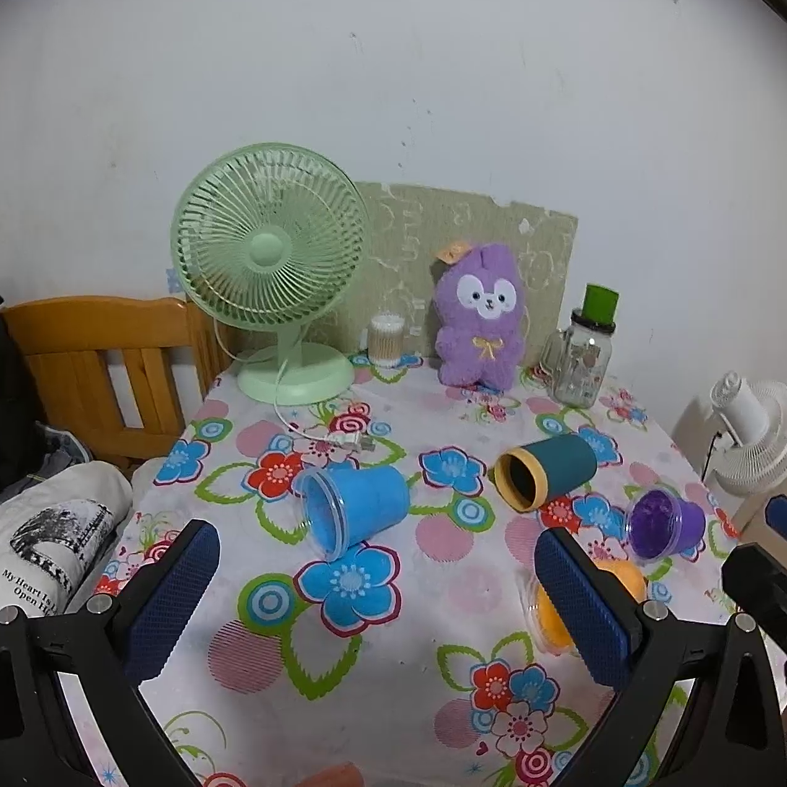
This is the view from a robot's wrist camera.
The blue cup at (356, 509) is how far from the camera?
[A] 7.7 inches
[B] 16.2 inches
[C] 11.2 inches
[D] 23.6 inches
[C]
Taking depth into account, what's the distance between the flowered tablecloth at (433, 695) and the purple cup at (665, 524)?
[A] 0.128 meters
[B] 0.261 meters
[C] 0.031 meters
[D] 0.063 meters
[B]
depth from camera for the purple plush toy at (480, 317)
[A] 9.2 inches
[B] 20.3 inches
[B]
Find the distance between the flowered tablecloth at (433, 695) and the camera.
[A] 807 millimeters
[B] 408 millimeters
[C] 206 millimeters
[C]
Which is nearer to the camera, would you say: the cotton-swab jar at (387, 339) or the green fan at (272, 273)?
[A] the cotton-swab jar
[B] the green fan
[B]
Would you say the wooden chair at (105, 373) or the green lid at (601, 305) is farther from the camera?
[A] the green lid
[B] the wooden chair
[B]
